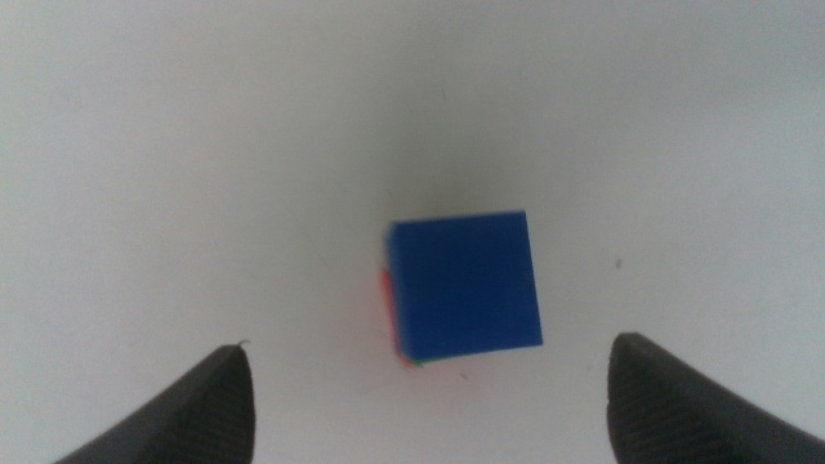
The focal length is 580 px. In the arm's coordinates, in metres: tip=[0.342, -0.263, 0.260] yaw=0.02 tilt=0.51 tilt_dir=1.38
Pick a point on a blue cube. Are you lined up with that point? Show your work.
Blue cube: at (462, 284)
Where the gripper would land: (383, 329)
Gap right in the image ≈ 0.021 m
Gap up in the image ≈ 0.021 m
Image right, in the arm's axes = (cos(yaw), sin(yaw)) = (cos(0.02), sin(0.02)) = (1.000, 0.020)
Image up, in the arm's axes = (-sin(yaw), cos(yaw)) = (-0.020, 1.000)
Move = gap right · image right + gap up · image up = 0.021 · (1.000, 0.020) + 0.021 · (-0.020, 1.000) = (0.021, 0.021) m
New position = tip + move = (0.342, -0.263) + (0.021, 0.021) = (0.363, -0.242) m
Distance to move = √(0.021² + 0.021²) = 0.030 m
Lined up (within 0.02 m)? 0.030 ≥ 0.02, so no
